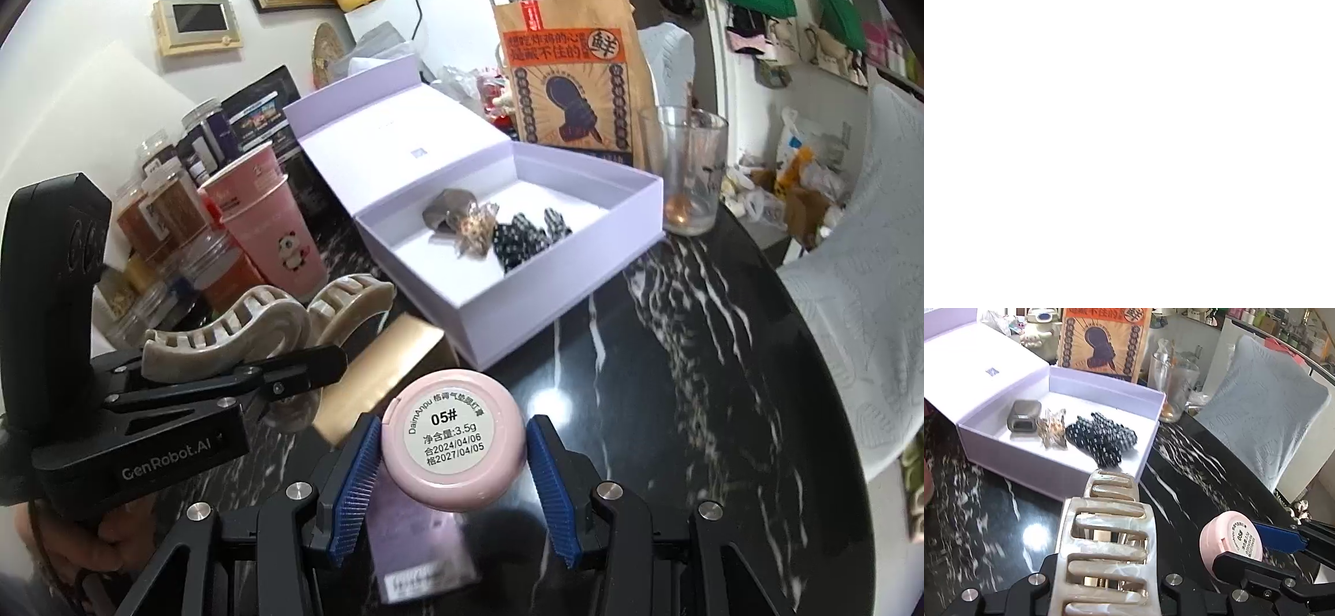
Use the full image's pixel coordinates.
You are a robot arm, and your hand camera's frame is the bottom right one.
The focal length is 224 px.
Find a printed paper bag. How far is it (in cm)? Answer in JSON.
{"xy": [1106, 328], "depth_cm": 32.5}
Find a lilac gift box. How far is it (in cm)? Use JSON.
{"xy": [1016, 451], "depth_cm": 21.6}
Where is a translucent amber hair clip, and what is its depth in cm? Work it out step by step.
Pixel: (1051, 428)
Edge pixels: (1051, 410), (1052, 446)
Apparent size = √((1052 − 1051)² + (446 − 410)²) = 36 px
Real size ≈ 4.9 cm
Depth = focal length × real size ÷ apparent size = 224 × 4.9 ÷ 36 = 30.5 cm
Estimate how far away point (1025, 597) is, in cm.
6.7
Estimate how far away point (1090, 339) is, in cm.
34.0
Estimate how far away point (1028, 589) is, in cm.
7.1
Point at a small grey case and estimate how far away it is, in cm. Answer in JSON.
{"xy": [1024, 415], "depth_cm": 28.8}
